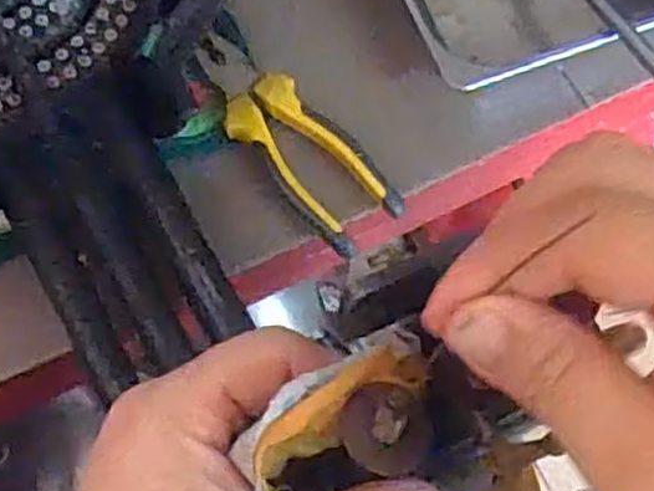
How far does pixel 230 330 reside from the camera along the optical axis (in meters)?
0.51

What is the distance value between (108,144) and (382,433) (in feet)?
1.16

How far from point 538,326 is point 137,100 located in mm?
404

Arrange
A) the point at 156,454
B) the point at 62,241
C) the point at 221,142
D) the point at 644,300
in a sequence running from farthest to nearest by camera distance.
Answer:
1. the point at 221,142
2. the point at 62,241
3. the point at 156,454
4. the point at 644,300

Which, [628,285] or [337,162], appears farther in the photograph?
[337,162]

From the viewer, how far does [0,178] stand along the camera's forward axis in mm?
543

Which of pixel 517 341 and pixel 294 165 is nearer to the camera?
pixel 517 341

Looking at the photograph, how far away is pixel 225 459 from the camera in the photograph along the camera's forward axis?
0.26m

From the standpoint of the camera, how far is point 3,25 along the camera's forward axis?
22.48 inches

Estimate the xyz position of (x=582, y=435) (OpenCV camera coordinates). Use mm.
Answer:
(58, 43, 200)

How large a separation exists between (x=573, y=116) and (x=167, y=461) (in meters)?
0.47

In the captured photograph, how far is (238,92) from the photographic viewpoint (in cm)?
60.1

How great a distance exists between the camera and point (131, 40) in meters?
0.57

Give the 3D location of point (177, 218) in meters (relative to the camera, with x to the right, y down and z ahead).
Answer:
(-0.089, -0.016, 0.540)

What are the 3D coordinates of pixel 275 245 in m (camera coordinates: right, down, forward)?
(-0.034, 0.000, 0.602)

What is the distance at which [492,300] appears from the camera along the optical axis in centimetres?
21.3

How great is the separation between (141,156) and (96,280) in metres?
0.08

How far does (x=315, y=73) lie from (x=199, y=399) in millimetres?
433

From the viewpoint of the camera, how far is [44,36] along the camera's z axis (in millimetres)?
567

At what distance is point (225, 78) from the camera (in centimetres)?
60.1

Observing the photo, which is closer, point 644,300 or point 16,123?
point 644,300

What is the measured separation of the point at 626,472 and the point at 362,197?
401 mm

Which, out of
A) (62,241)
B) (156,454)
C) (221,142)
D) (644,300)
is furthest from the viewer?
(221,142)
